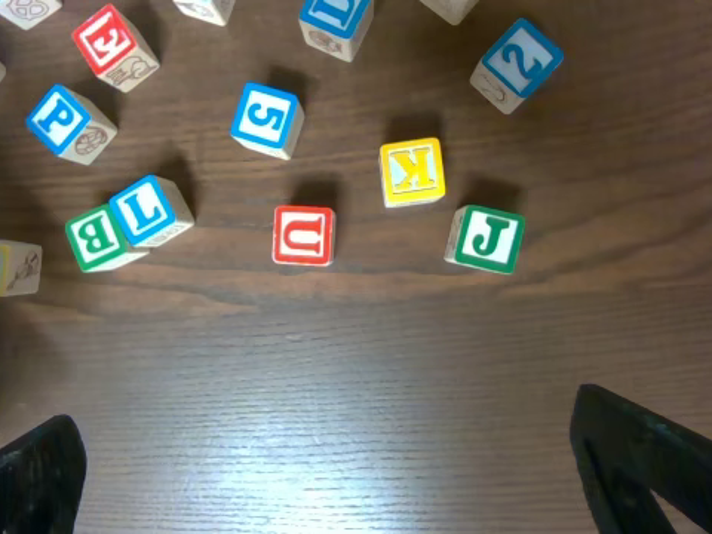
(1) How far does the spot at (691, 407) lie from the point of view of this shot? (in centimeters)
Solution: Approximately 27.8 cm
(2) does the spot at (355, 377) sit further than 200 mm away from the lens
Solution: Yes
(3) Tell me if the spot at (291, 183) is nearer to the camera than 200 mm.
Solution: No
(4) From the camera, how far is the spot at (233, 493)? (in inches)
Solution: Approximately 11.3 in
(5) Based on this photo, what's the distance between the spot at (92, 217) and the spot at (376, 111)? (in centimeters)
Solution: Approximately 17.0 cm
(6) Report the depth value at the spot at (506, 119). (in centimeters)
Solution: Approximately 27.6 cm
